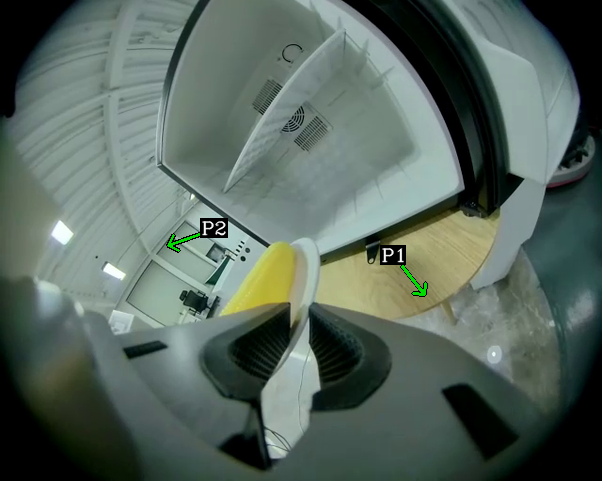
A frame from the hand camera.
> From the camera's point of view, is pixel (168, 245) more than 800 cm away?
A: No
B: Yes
A
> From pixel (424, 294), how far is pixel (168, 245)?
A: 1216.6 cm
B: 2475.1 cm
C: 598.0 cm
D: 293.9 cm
C
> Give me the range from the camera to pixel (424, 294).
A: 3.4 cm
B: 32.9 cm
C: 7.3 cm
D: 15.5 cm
D
